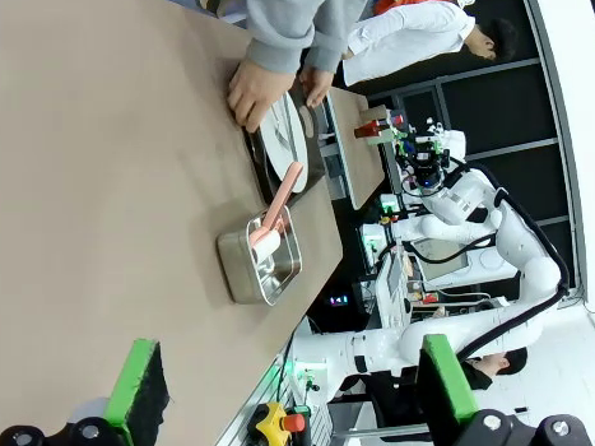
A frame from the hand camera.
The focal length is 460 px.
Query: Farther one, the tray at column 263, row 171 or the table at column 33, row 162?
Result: The tray is farther.
